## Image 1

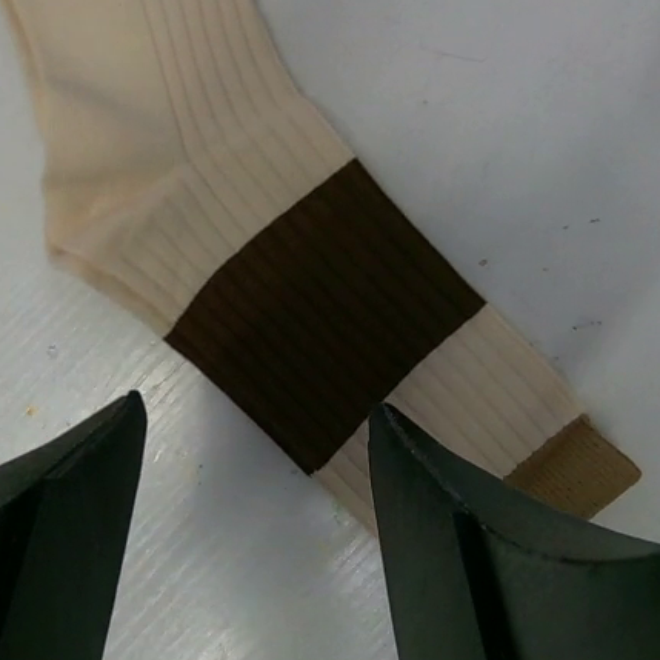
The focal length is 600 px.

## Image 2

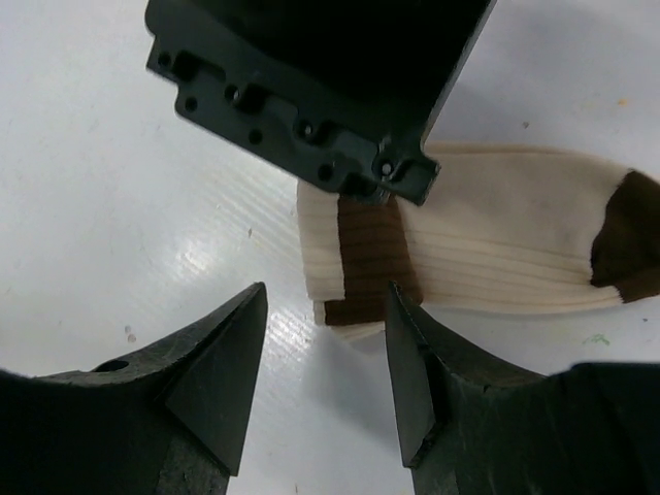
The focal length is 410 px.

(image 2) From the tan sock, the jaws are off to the left as seen in the photo.
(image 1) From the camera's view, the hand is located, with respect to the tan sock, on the right.
